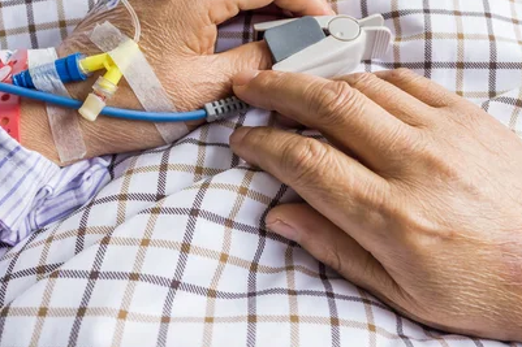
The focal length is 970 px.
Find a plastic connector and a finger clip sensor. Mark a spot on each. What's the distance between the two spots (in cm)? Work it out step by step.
Plastic connector: pixel (63, 70), depth ≈ 42.8 cm
Finger clip sensor: pixel (324, 43), depth ≈ 44.4 cm
Offset in the image plane ≈ 11.7 cm
Depth offset = 44.4 − 42.8 = 1.6 cm
Total distance = √(offset in the image plane² + depth offset²) = √(11.7² + 1.6²) = 11.8 cm
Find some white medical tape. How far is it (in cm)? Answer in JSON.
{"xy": [138, 77], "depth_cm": 43.5}
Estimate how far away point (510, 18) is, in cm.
49.2
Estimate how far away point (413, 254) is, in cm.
39.4
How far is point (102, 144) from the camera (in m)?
0.445
